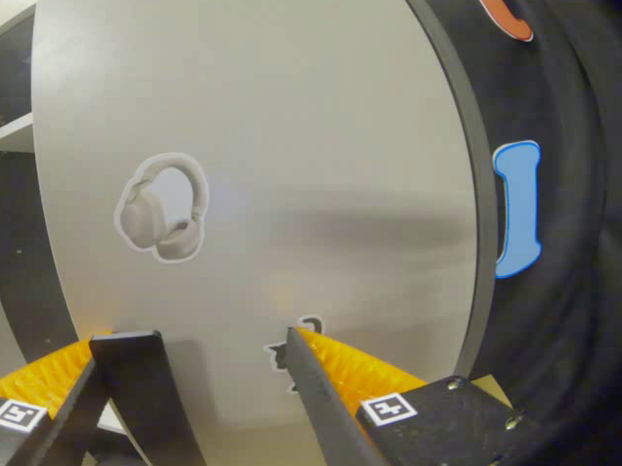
Guess how far the point at (346, 350) is from the lens.
13.2 centimeters
Tell me the distance from the camera to the point at (428, 317).
17.1 centimeters
Q: distance between the point at (428, 317) and the point at (346, 350)?
6.6 centimeters
Estimate depth: the point at (260, 32).
13.1 centimeters
i need the depth for the point at (404, 33)
15.3 centimeters
Please report the distance between the lens and the point at (151, 190).
12.7 centimeters
